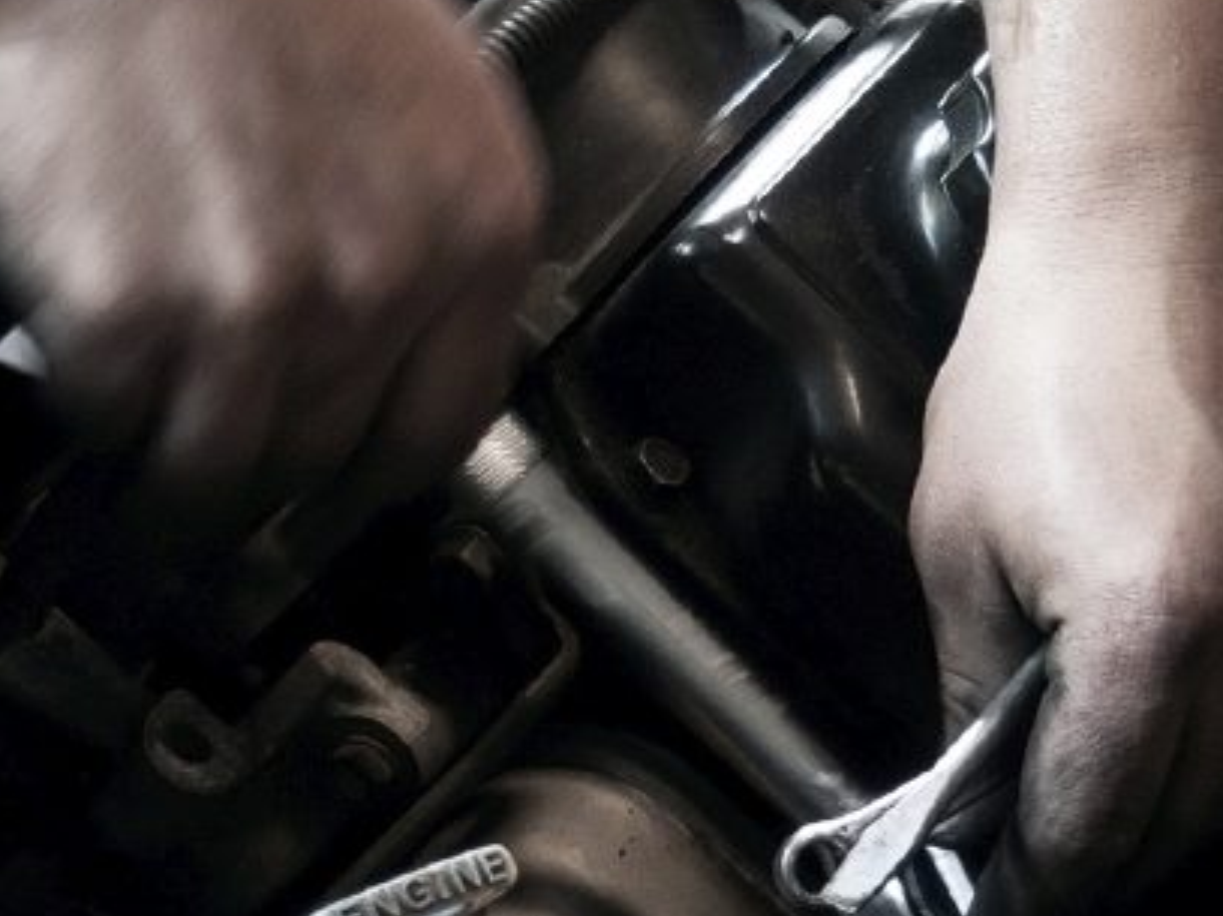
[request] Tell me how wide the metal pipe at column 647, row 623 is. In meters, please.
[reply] 0.019 metres.
